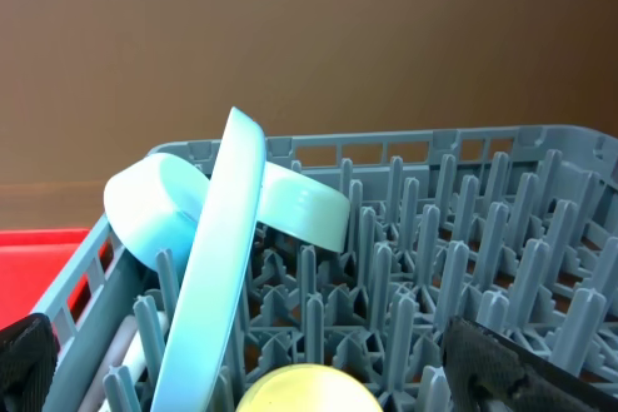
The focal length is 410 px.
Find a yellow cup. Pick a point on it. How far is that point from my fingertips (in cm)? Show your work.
Where the fingertips would meet: at (248, 334), depth ≈ 9.5 cm
Yellow cup: at (309, 392), depth ≈ 16.0 cm
Ahead = object depth - fingertip depth = 16.0 - 9.5 = 6.5 cm
Right of the fingertips ≈ 2.4 cm
Down from the fingertips ≈ 4.7 cm
Distance = √(ahead² + right² + down²) = √(6.5² + 2.4² + 4.7²) = 8.4 cm
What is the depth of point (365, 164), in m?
0.49
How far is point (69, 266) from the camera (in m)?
0.28
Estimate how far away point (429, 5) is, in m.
0.52
